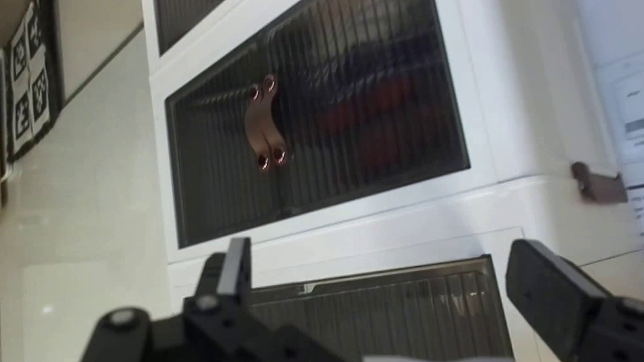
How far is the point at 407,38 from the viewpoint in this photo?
14.54 inches

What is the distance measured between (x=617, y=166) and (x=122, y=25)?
114.1cm

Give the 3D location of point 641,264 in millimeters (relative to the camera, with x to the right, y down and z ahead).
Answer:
(252, 67, 388)

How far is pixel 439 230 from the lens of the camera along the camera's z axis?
34.8 cm

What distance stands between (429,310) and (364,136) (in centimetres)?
14.7

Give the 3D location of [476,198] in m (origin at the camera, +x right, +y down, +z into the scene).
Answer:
(0.106, 0.012, 0.330)

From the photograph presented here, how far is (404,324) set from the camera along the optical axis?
1.212 ft

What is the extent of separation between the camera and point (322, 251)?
422 millimetres

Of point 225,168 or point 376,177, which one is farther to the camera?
point 225,168

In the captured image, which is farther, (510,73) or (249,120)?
(249,120)

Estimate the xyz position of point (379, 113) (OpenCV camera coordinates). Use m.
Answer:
(0.046, -0.055, 0.386)

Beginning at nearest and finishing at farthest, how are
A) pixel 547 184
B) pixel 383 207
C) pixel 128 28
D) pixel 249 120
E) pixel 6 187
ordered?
pixel 547 184, pixel 383 207, pixel 249 120, pixel 128 28, pixel 6 187

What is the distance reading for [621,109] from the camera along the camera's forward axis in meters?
0.412

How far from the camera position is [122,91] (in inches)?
47.58

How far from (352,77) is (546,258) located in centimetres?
28.4

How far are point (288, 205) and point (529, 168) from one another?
21.7 centimetres

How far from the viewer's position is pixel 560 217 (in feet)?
1.053

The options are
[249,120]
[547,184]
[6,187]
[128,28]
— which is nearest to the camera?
[547,184]

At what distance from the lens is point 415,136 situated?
36.3 cm

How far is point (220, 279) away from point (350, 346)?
30.8 centimetres

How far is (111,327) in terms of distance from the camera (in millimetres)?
98

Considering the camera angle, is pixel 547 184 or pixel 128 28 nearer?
pixel 547 184

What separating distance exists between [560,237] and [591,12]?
0.229 meters
